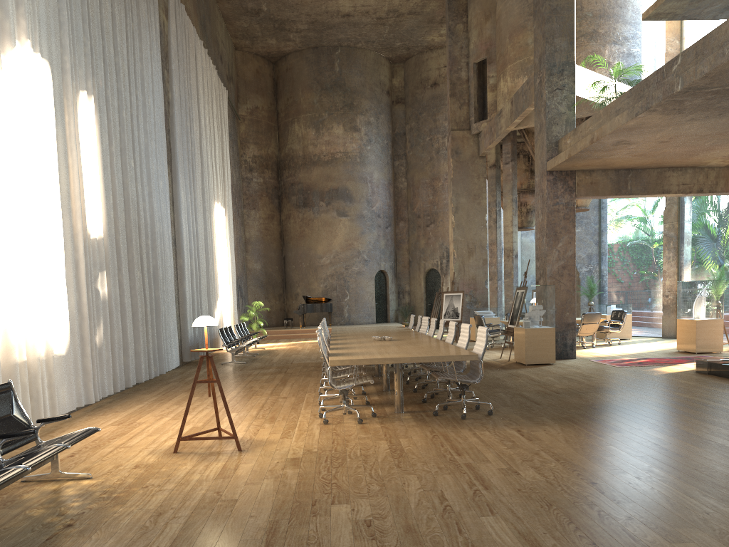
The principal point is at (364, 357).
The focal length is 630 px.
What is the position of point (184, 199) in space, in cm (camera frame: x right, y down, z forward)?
(-420, -370, 1462)

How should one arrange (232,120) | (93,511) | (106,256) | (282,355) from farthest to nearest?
(232,120) > (282,355) > (106,256) > (93,511)

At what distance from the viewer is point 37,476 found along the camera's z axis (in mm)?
5111

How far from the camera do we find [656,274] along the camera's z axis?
117 feet

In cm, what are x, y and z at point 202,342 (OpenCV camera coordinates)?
(-415, -39, 1603)

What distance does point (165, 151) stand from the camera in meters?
13.2

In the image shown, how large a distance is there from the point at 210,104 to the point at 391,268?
1107 cm

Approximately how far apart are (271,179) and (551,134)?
53.6 feet

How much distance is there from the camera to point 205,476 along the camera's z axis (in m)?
5.07

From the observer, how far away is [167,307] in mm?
12773

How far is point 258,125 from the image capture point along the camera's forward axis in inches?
1024

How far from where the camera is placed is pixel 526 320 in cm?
2647

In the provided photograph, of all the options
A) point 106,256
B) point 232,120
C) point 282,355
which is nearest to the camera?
point 106,256

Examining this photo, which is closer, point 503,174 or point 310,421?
point 310,421

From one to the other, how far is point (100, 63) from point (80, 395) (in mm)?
5112

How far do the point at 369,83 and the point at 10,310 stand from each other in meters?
22.4

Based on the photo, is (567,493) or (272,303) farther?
(272,303)

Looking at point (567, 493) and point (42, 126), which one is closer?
point (567, 493)

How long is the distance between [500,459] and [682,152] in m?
8.95

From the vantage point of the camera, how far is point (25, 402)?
269 inches

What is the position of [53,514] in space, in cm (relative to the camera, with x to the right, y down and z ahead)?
(-212, 107, 426)

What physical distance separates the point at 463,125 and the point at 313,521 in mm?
17852

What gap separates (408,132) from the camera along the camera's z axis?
89.3ft
